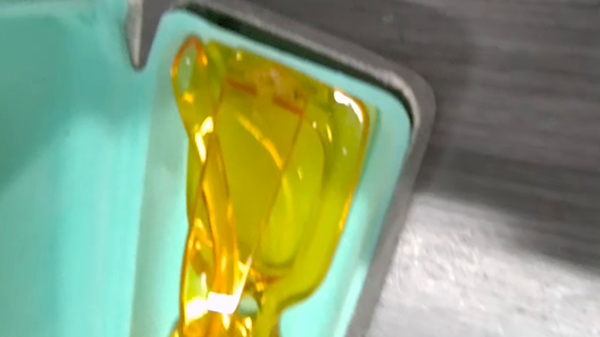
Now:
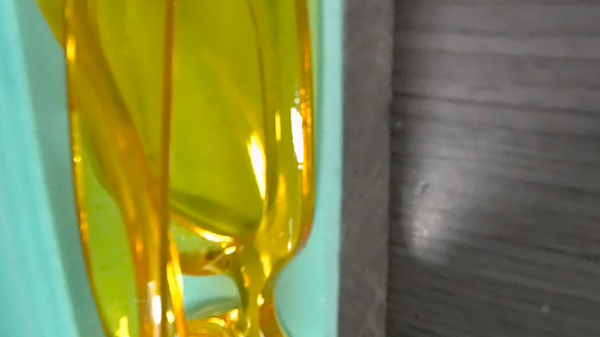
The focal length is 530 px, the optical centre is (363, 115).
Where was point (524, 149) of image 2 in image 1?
[556, 260]
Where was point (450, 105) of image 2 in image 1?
[506, 225]
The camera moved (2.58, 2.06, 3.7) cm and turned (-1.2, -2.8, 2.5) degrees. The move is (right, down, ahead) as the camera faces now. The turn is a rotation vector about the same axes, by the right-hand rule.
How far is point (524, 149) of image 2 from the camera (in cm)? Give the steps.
Match in image 1: (556, 260)
Lens distortion: small, but non-square pixels can throw off triangulation
Depth ≈ 7.8 cm
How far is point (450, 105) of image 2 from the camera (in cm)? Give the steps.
Match in image 1: (506, 225)
Lens distortion: small, but non-square pixels can throw off triangulation
Depth ≈ 8.1 cm
